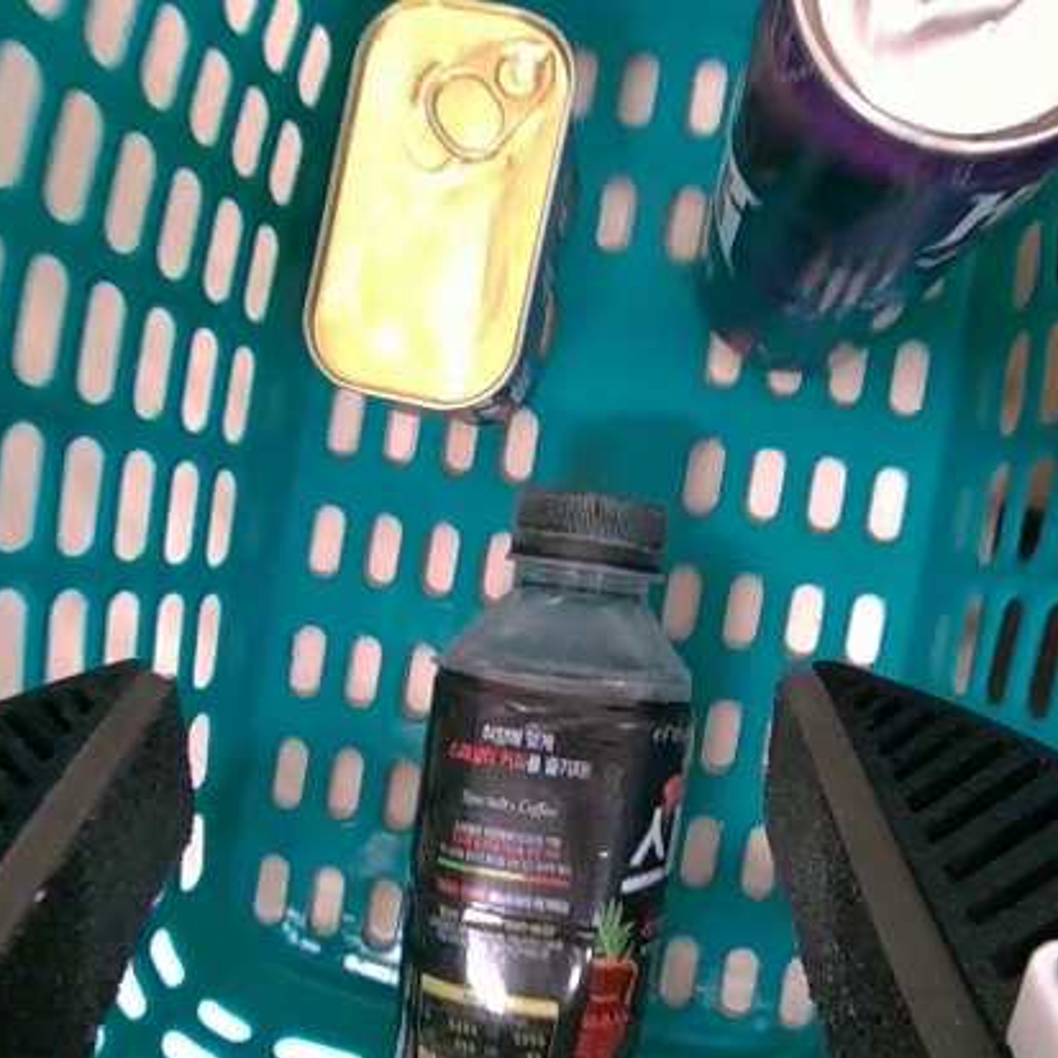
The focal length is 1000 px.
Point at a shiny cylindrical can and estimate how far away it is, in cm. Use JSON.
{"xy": [828, 244], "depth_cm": 18.7}
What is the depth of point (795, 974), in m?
0.298
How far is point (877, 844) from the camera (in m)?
0.089
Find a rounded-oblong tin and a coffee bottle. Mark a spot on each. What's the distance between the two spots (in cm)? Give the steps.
Rounded-oblong tin: pixel (423, 270), depth ≈ 25.0 cm
Coffee bottle: pixel (541, 885), depth ≈ 23.2 cm
Offset across the image ≈ 15.2 cm
Depth offset = 25.0 - 23.2 = 1.8 cm
Distance = sqrt(offset across the image^2 + depth offset^2) = sqrt(15.2^2 + 1.8^2) = 15.3 cm
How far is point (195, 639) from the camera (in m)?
0.272
